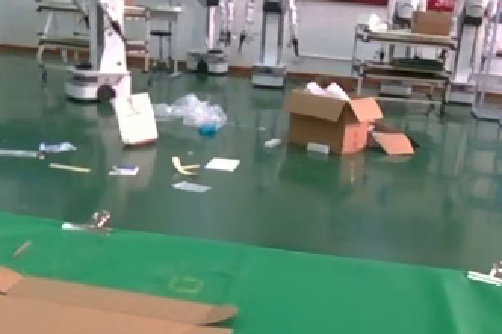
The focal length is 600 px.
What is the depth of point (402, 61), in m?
6.601
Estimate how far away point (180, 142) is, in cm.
456.4
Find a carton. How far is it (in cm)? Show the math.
Location: (334, 121)
Endpoints: (291, 118), (367, 127)
Size in pixels = sqrt((367 - 291)**2 + (127 - 118)**2) = 77 px
Real size ~ 61.4 cm
Distance = focal length * real size / size in pixels = 600 * 61.4 / 77 = 478.4 cm
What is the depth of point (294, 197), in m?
3.641
